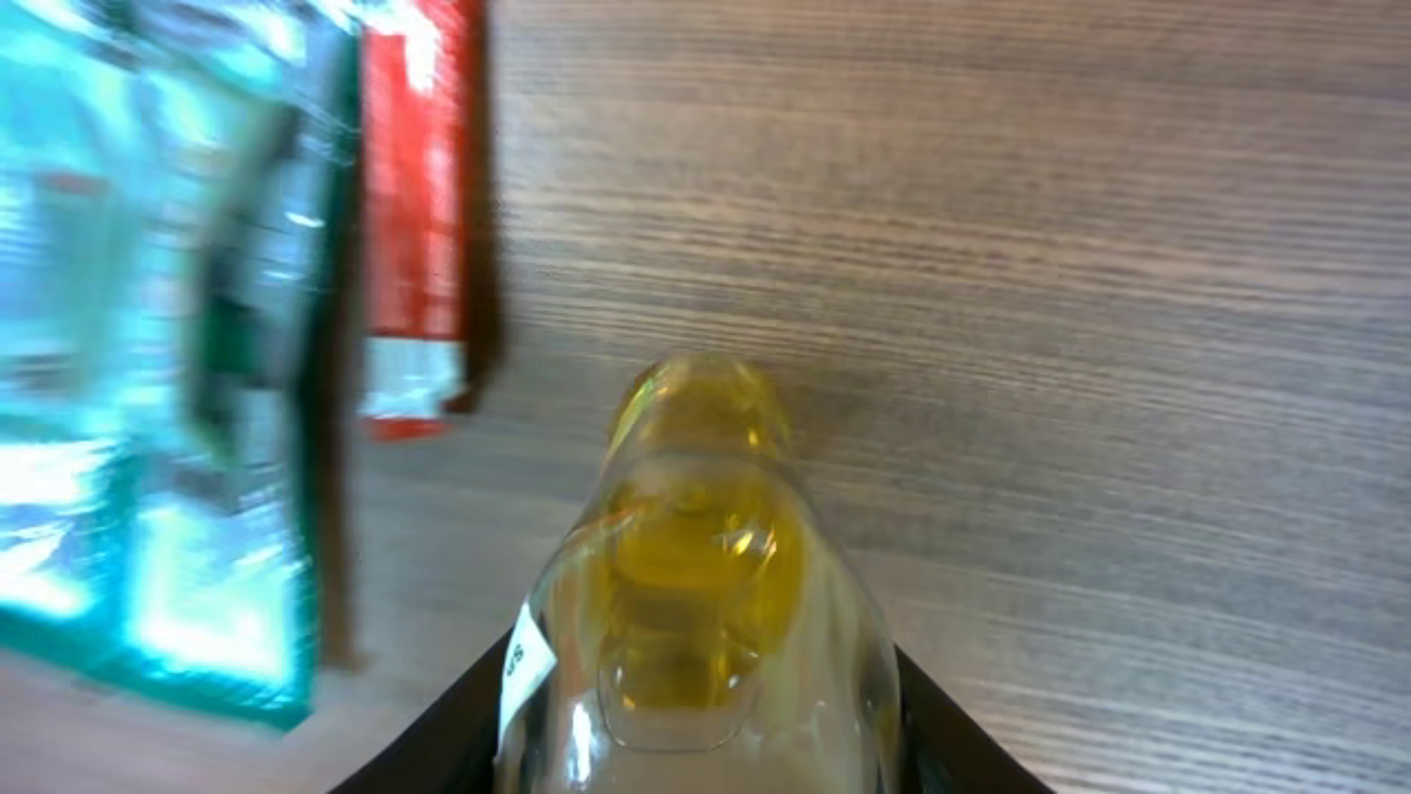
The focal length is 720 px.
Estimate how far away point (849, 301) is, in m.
0.198
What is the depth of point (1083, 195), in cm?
18.3
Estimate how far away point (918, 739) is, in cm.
6.5
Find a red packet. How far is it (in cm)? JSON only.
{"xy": [419, 54], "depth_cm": 19.0}
